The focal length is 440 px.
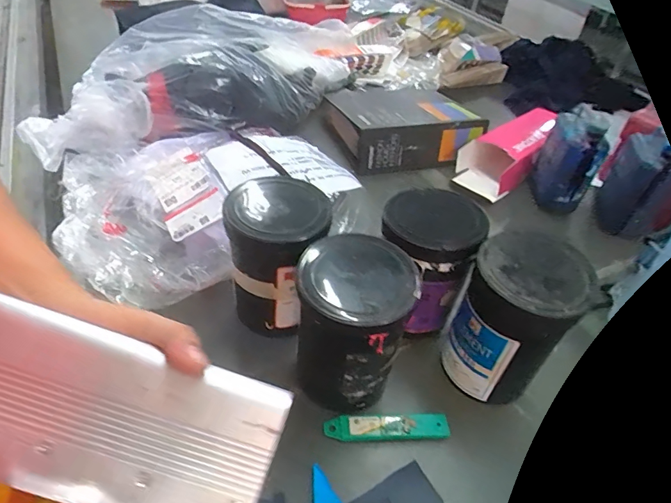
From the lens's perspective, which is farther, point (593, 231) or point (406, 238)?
point (593, 231)

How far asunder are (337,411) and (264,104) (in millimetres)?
515

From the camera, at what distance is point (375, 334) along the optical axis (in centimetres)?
36.2

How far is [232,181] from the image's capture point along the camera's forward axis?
590mm

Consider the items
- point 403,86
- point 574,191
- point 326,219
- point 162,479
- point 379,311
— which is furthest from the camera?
point 403,86

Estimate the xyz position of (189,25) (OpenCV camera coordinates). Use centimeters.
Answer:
(-27.2, -42.2, 83.1)

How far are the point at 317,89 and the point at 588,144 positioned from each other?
0.502 meters

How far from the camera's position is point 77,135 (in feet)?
2.108

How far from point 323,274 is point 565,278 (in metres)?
0.215

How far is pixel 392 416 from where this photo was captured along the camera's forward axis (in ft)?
1.483

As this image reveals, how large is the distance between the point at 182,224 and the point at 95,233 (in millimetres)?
106

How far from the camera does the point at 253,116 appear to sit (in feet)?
2.355

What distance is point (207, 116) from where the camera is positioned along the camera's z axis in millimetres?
689

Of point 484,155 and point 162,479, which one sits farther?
point 484,155

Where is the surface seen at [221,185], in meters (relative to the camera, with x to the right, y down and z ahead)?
(-0.151, -0.087, 0.586)

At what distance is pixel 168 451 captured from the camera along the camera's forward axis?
10.01 inches

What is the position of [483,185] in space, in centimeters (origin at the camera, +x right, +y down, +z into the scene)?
(26.5, -11.8, 79.8)

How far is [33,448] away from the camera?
0.245 m

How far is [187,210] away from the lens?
1.881 feet

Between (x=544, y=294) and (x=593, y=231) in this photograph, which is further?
(x=593, y=231)

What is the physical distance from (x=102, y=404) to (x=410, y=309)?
233 millimetres

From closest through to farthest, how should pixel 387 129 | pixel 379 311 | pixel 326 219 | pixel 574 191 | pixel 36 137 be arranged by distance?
pixel 379 311 → pixel 326 219 → pixel 36 137 → pixel 574 191 → pixel 387 129

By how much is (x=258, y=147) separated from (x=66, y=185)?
0.280 meters
